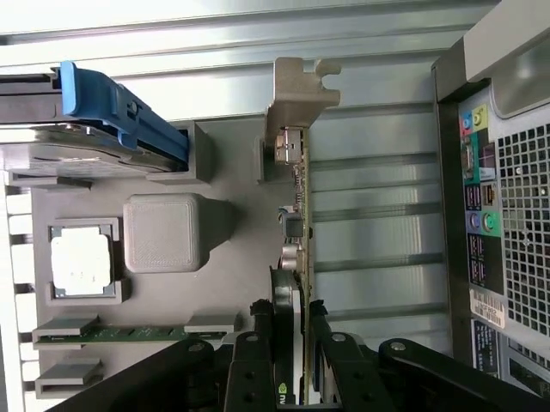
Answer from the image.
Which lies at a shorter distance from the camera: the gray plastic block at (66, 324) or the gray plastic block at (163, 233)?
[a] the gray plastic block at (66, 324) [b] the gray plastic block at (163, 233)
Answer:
[b]
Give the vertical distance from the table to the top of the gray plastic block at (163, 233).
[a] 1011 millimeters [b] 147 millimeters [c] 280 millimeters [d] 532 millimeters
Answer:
[b]
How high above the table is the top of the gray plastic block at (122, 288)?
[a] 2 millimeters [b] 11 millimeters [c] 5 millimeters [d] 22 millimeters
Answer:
[d]
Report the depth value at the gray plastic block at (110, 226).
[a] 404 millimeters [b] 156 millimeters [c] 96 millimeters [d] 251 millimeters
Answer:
[d]
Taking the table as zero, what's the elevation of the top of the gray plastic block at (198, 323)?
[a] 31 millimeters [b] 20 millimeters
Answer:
[a]
